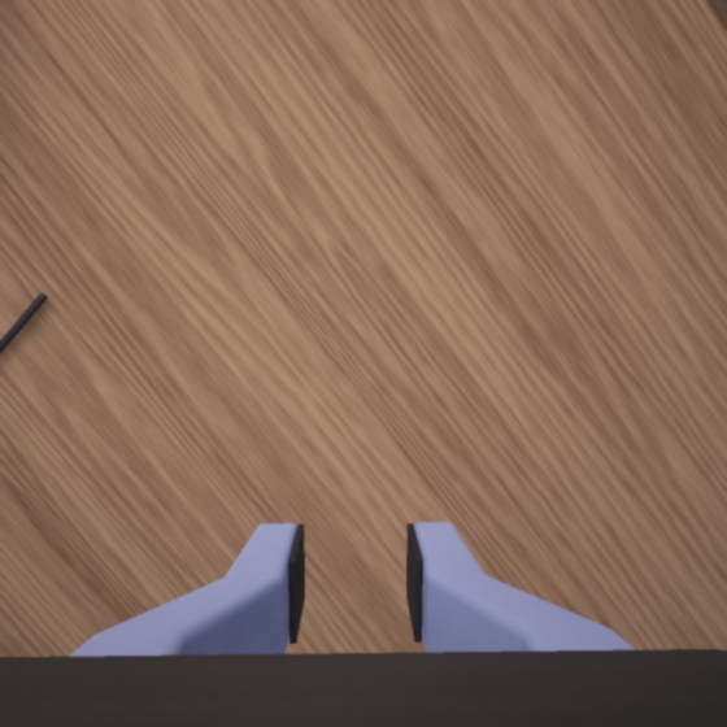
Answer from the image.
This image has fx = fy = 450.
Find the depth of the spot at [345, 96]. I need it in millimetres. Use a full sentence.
From the viewpoint of this photo, the spot at [345, 96] is 188 millimetres away.
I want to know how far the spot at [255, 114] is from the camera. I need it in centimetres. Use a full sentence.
In camera coordinates, the spot at [255, 114] has a depth of 18.9 centimetres.
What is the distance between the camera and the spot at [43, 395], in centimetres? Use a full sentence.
Relative to the camera, the spot at [43, 395] sits at a depth of 20.1 centimetres.
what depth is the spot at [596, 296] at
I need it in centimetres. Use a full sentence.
The range from the camera to the spot at [596, 296] is 19.6 centimetres.
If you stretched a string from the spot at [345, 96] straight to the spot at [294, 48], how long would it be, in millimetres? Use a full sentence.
The Euclidean distance from the spot at [345, 96] to the spot at [294, 48] measures 29 millimetres.
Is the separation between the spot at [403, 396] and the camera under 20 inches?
Yes.
